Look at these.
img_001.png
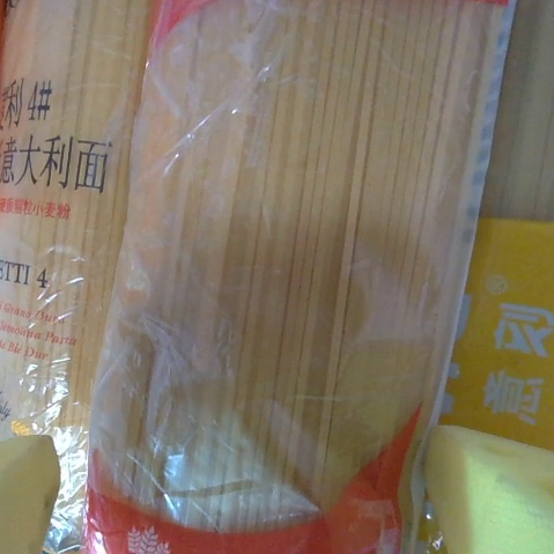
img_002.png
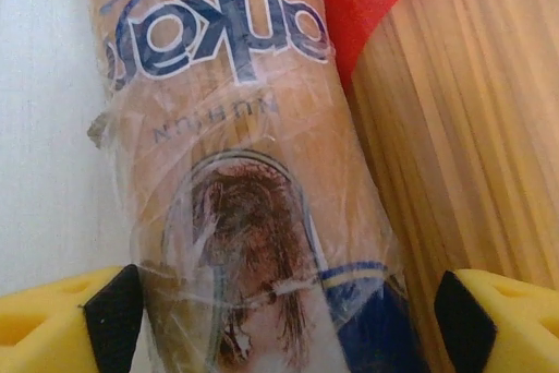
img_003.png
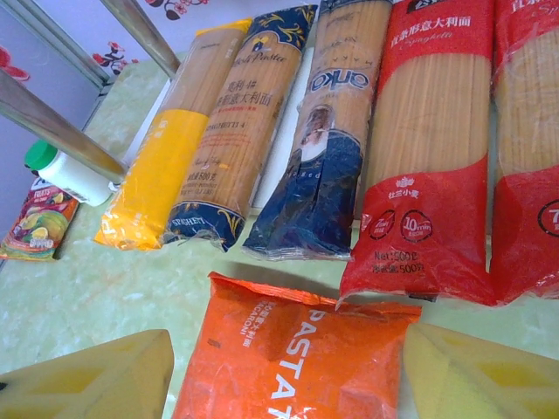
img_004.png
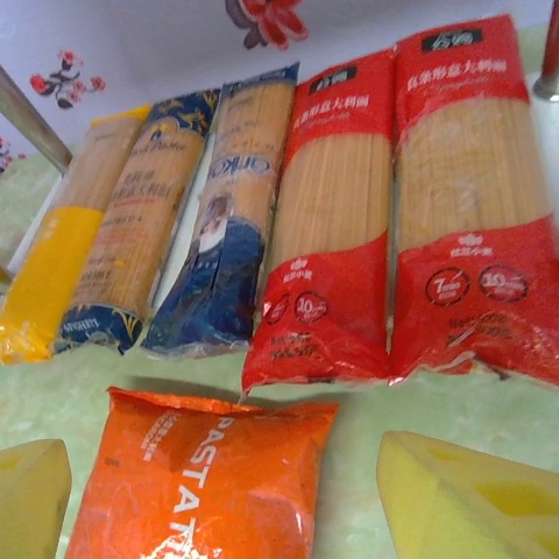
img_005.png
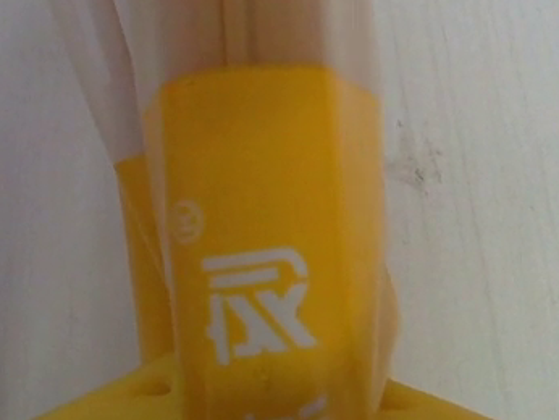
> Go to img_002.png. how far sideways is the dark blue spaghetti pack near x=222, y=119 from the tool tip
Left: 0.015 meters
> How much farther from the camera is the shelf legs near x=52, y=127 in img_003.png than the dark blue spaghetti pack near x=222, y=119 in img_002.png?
0.225 meters
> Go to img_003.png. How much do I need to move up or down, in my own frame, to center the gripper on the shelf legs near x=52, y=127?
Up: 0.011 meters
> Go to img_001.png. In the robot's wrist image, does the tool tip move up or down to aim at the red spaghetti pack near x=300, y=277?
Up
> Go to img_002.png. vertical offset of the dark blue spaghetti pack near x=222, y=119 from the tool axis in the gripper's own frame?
Up: 0.030 meters
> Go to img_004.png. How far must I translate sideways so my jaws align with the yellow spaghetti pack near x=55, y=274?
Left: 0.139 meters
